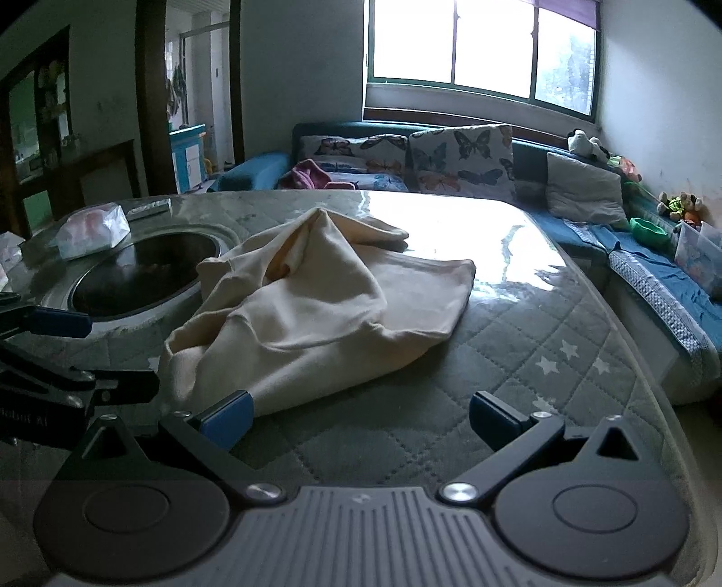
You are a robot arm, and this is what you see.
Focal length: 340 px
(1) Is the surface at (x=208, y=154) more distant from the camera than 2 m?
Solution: yes
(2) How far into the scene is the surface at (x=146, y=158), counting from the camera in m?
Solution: 1.79 m
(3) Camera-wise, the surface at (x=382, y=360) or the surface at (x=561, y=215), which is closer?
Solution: the surface at (x=382, y=360)
